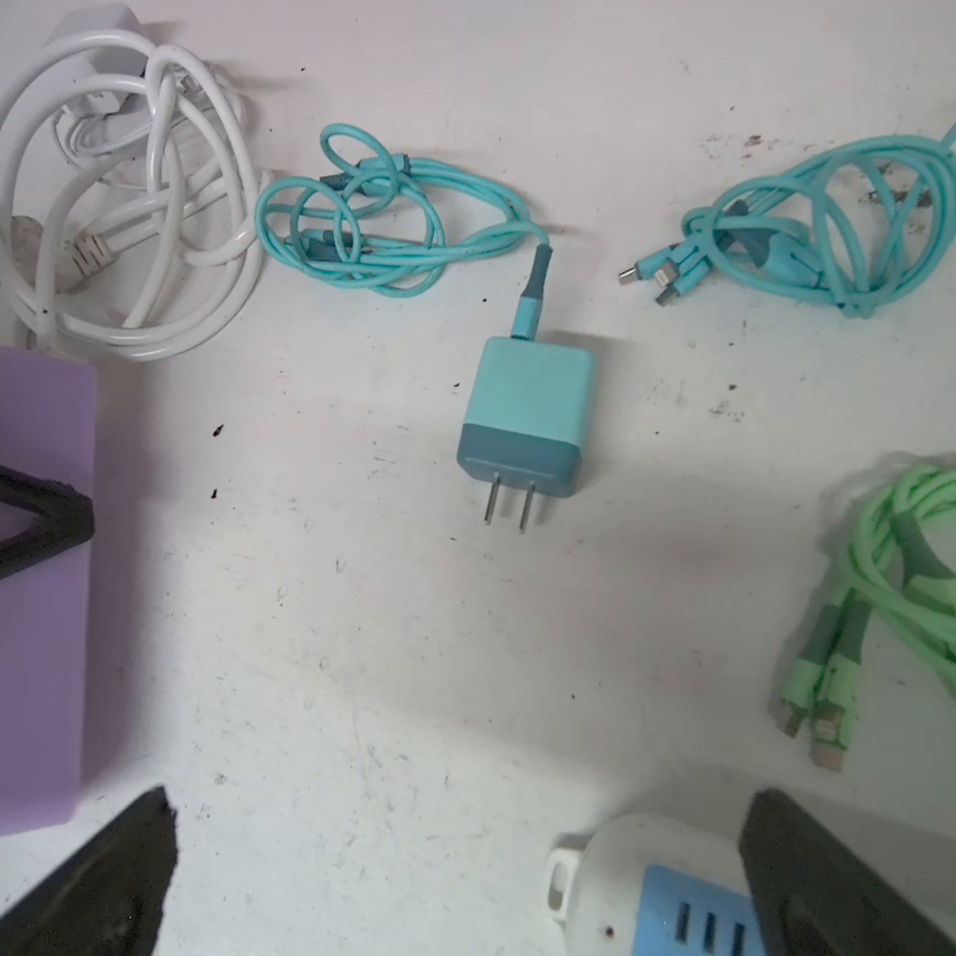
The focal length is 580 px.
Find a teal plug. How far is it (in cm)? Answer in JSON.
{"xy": [526, 419], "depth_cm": 19.6}
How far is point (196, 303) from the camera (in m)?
0.284
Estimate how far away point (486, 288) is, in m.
0.253
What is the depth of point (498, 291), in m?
0.251
